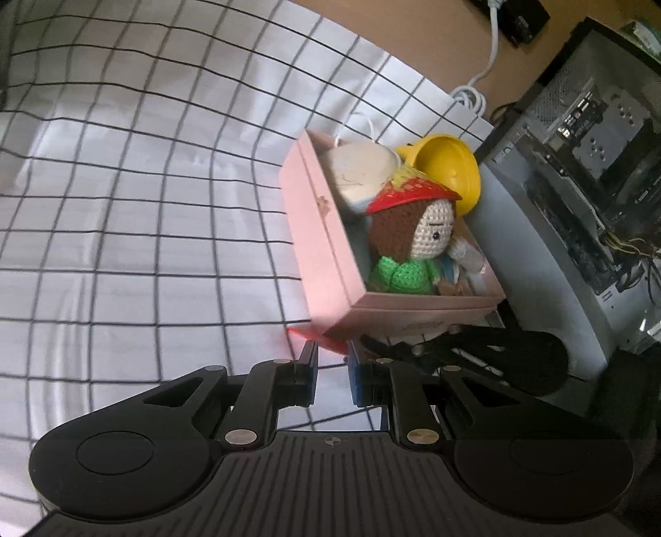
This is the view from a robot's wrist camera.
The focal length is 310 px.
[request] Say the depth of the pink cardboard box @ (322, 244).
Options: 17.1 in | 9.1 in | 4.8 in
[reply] 9.1 in
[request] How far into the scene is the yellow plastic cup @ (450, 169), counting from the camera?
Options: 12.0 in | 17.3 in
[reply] 12.0 in
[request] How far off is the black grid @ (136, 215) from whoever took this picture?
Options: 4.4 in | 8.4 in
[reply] 8.4 in
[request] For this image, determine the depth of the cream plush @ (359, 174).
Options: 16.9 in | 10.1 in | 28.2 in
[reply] 10.1 in
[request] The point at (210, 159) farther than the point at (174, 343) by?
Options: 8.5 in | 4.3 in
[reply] 4.3 in
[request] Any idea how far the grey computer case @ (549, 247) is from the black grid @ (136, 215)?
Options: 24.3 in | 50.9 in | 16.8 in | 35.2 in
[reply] 16.8 in
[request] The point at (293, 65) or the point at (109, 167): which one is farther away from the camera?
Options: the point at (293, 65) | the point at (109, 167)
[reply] the point at (293, 65)
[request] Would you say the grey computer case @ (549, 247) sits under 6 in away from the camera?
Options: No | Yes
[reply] No
